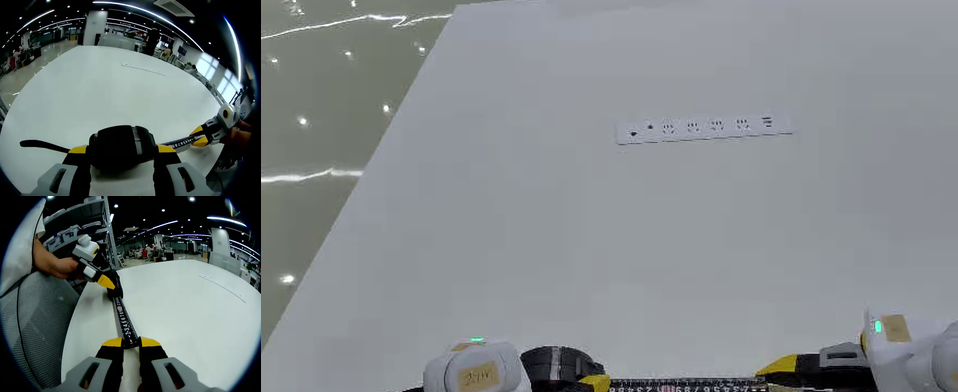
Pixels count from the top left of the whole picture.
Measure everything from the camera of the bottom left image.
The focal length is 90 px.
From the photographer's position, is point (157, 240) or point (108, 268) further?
point (157, 240)

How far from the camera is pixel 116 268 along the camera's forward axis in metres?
1.050

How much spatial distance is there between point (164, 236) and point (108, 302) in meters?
6.454

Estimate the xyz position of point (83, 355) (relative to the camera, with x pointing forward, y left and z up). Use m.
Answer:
(0.113, 0.089, -0.110)

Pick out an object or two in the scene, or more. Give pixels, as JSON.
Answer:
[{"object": "chair", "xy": [37, 319]}]

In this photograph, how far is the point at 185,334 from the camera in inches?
4.93

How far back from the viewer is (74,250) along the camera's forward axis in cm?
19.5

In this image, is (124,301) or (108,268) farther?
(108,268)

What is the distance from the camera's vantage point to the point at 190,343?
0.348 feet

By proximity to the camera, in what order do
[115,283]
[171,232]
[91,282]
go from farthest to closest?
[171,232] > [91,282] > [115,283]

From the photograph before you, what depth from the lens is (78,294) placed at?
354 mm

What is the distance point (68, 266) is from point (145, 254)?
16.923 feet

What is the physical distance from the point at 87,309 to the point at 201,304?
339 mm

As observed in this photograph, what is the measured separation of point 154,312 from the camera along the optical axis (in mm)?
193

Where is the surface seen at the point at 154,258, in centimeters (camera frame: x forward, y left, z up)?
(415.7, -120.8, 206.1)

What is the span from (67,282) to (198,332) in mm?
475

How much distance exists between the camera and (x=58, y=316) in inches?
7.40

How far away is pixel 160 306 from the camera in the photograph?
20.4 centimetres
